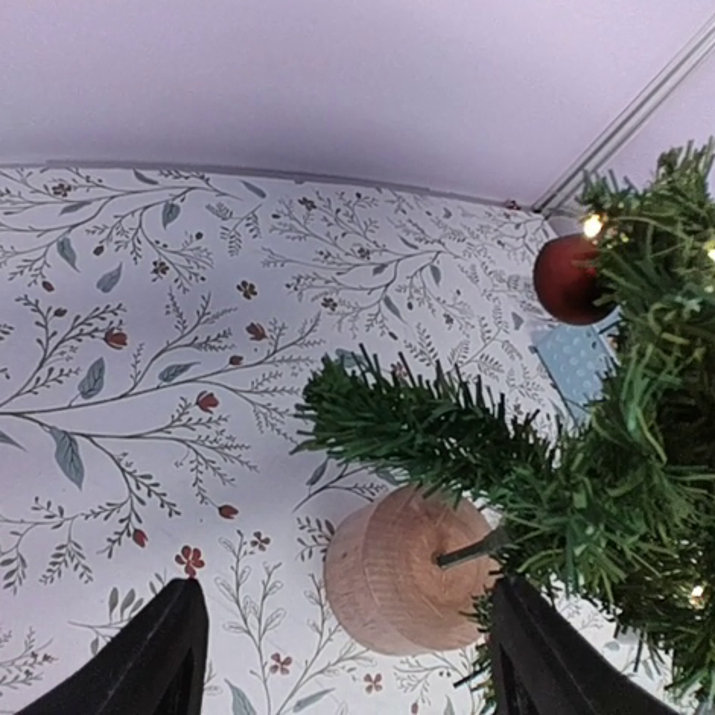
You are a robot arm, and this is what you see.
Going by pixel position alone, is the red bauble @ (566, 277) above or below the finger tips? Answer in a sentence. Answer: The red bauble @ (566, 277) appears above the finger tips in the picture.
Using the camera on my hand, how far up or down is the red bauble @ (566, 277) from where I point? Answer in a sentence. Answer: Jog 14 mm up.
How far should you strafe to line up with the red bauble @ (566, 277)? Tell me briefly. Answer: Just about 106 mm right.
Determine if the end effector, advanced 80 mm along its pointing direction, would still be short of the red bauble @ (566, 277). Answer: yes
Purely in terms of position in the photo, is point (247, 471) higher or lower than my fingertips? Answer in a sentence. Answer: Point (247, 471) is higher in the photo.
